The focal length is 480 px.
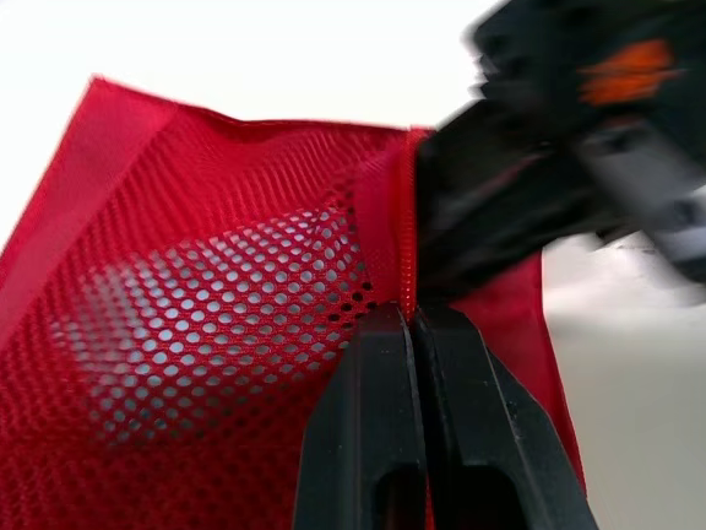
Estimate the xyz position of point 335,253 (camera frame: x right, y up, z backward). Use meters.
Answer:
(-0.005, 0.003, -0.128)

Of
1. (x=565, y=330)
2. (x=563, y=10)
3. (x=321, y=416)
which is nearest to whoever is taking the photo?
(x=321, y=416)

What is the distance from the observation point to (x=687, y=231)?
0.082 metres

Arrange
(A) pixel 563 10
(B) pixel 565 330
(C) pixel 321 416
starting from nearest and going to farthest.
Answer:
(C) pixel 321 416 → (A) pixel 563 10 → (B) pixel 565 330

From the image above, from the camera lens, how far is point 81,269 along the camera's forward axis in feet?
0.461

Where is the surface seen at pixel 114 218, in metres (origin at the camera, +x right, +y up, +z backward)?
(-0.075, 0.014, -0.151)

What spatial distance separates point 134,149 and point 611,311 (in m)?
0.168

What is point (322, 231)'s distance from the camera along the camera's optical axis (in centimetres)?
13.5

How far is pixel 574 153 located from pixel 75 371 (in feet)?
0.415

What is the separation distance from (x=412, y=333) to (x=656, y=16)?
69mm

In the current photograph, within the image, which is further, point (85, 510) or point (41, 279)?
point (41, 279)

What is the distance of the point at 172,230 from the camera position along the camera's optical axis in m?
0.145

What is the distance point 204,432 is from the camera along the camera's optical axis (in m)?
0.107

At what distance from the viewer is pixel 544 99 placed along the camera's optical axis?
0.092m

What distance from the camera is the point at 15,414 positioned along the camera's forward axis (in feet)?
0.381

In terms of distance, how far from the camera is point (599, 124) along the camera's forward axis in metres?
0.086

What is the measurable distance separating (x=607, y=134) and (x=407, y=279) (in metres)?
0.047

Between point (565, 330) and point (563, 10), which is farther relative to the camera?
point (565, 330)

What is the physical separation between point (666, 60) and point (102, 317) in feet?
0.454

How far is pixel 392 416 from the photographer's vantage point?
2.39 inches

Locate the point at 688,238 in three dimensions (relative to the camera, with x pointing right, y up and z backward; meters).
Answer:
(0.058, 0.005, -0.081)

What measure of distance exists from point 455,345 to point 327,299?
2.14 inches
